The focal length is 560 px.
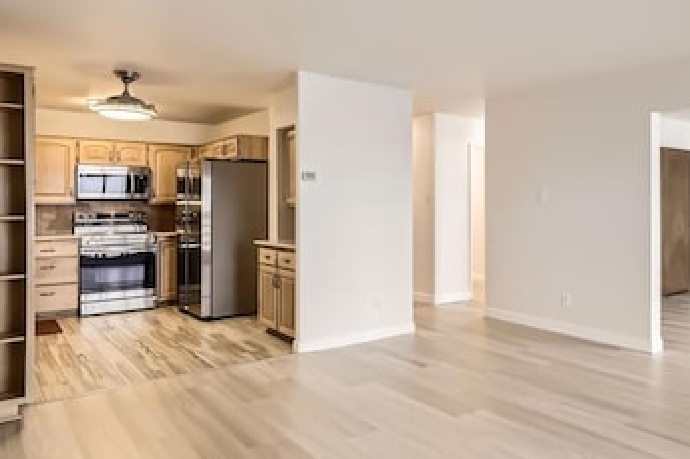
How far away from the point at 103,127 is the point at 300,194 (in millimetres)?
4018

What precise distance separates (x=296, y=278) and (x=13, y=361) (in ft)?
6.55

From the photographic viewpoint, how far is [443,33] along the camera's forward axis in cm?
375

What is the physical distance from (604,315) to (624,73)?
2192 millimetres

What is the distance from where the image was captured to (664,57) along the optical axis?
4.02 meters

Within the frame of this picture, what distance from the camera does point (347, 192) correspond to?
5294 mm

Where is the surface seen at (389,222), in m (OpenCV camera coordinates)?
(0.47, -0.08, 5.56)

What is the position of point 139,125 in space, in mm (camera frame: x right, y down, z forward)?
(-2619, -1402, 8128)

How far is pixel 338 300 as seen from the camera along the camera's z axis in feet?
17.3

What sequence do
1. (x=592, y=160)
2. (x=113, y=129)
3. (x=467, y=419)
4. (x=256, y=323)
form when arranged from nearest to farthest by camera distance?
(x=467, y=419) → (x=592, y=160) → (x=256, y=323) → (x=113, y=129)

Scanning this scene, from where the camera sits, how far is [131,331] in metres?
6.31

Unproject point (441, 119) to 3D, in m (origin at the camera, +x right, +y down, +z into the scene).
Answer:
(1.28, -1.43, 7.14)

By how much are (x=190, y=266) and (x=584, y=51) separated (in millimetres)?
5044

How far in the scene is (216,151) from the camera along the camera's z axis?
7494 mm

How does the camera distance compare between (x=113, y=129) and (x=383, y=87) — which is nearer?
(x=383, y=87)

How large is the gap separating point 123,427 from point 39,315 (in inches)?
168

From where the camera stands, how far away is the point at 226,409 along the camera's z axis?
12.4 feet

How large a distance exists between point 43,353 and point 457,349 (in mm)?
3584

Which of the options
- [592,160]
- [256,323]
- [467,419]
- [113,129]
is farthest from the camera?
[113,129]

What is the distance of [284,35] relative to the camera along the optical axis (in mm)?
4002

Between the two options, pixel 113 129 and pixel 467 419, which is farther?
pixel 113 129

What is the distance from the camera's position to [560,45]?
389 cm

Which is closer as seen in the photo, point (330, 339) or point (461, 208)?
point (330, 339)
